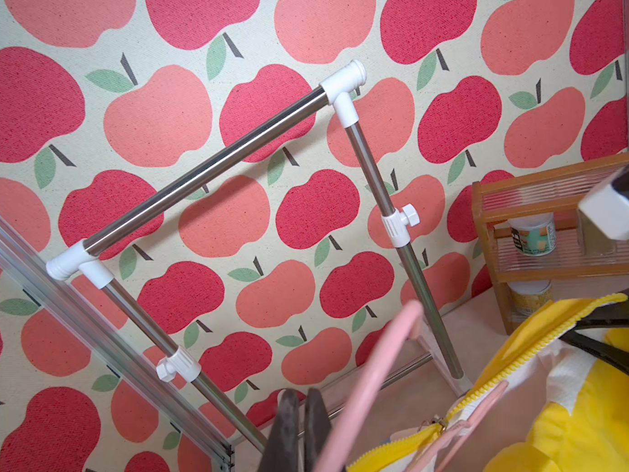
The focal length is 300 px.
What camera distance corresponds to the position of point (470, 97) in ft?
2.066

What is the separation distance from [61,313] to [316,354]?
540 millimetres

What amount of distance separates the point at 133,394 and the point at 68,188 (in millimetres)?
409

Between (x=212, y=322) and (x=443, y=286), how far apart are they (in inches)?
21.95

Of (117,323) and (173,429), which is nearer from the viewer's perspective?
(117,323)

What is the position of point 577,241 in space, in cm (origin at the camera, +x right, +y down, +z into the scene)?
(45.7, 0.9, 55.4)

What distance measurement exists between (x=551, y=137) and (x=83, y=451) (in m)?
1.058

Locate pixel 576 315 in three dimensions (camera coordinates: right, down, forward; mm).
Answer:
(173, 49, 212)

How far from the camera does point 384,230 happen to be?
691 millimetres

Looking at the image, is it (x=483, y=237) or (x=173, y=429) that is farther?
(x=173, y=429)

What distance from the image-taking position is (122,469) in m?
0.527

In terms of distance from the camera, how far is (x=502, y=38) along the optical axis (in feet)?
1.968

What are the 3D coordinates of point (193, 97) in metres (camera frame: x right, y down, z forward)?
(-0.214, -0.227, 0.521)

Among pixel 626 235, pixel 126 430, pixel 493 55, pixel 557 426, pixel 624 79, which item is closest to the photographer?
pixel 626 235

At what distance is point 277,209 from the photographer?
0.620 metres

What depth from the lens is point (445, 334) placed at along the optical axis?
0.541m

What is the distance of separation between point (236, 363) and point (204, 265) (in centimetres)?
24.9

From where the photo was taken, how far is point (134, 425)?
0.591 meters

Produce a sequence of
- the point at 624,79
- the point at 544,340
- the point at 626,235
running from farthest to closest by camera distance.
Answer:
1. the point at 624,79
2. the point at 544,340
3. the point at 626,235

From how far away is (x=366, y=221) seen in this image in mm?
673

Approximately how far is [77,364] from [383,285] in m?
0.638

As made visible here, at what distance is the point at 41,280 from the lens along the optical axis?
0.524 meters

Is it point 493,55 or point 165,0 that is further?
point 493,55
